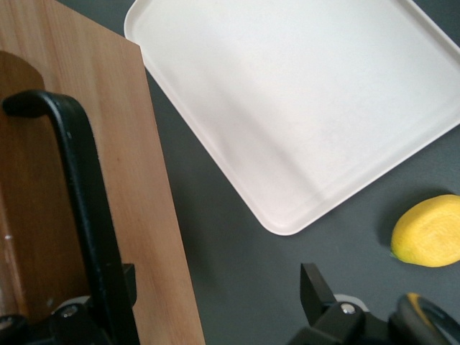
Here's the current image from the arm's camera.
**Question:** right of the claw: the black handle @ column 66, row 113? Answer in JSON.
**Answer:** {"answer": false}

**Question:** in gripper frame, up/down to the black handle @ column 66, row 113 (inches)? Roughly is fine. Answer in JSON. Use signs: + is up.
**Answer:** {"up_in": 3}

